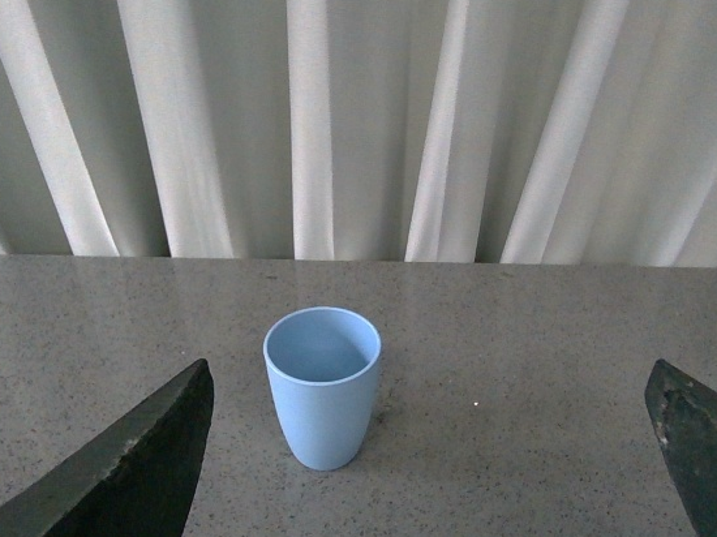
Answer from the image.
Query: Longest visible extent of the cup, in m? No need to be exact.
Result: ~0.12 m.
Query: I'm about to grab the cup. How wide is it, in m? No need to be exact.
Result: ~0.07 m.
